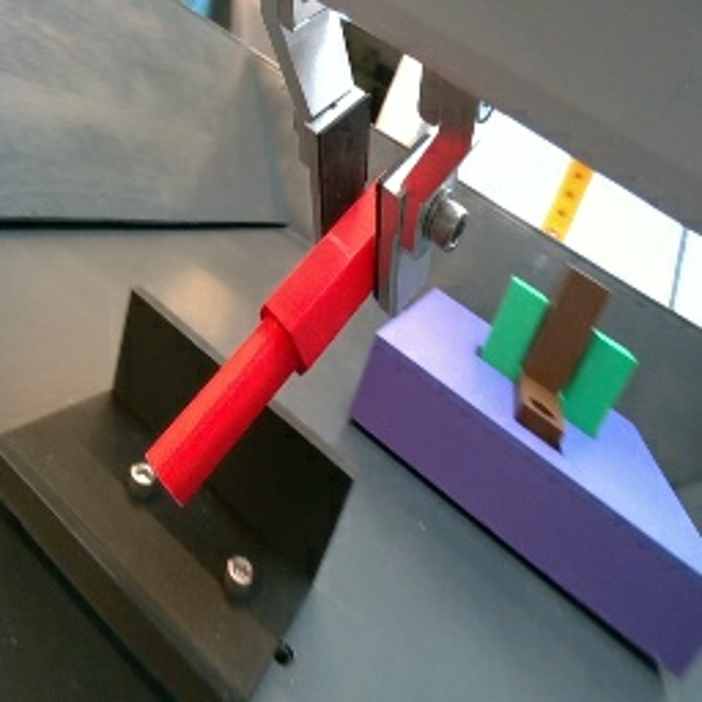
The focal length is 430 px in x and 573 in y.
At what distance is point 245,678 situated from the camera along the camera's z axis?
0.14 m

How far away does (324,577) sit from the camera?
19.3 centimetres

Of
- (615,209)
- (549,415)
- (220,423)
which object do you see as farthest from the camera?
(615,209)

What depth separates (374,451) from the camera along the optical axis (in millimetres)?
291

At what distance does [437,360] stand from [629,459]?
17.5 cm

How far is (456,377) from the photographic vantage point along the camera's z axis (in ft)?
0.96

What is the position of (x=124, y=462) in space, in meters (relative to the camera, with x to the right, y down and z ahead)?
(-0.092, 0.035, 0.179)

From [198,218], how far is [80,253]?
6.17 inches

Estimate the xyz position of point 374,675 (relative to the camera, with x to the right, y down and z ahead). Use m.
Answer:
(0.012, 0.097, 0.169)

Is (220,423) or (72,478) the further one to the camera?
(72,478)

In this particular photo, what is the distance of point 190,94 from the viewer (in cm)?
47.4

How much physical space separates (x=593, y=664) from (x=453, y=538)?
3.41 inches

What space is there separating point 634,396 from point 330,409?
402 mm

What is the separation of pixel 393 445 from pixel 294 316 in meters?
0.18

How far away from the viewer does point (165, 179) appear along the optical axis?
0.41 metres

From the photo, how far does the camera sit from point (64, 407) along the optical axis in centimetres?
19.6

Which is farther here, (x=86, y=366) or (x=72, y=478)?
(x=86, y=366)

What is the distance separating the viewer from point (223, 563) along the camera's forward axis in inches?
6.51

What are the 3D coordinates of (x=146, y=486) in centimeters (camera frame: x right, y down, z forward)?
(-7.8, 4.0, 16.8)

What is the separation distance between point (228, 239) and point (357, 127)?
1.175ft

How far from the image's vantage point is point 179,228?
427 millimetres

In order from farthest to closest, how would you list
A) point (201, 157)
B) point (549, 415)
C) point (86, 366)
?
point (201, 157) > point (549, 415) > point (86, 366)
